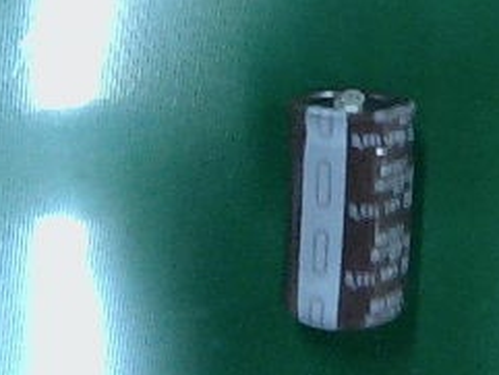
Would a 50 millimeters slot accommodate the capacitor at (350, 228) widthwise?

Yes.

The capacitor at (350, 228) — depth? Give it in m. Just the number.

0.23

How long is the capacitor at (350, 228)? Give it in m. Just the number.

0.06

